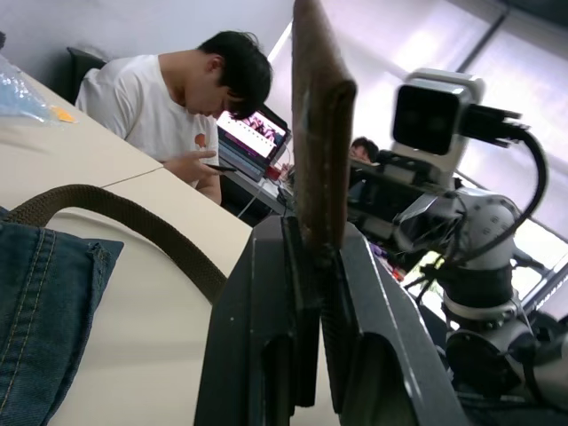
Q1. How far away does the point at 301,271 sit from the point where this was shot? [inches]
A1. 2.6

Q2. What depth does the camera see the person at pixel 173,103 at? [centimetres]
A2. 103.1

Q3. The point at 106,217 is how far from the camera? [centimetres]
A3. 43.8

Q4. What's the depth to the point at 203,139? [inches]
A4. 45.3

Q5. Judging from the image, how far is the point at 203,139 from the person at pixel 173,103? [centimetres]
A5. 15.9

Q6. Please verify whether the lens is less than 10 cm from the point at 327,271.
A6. yes

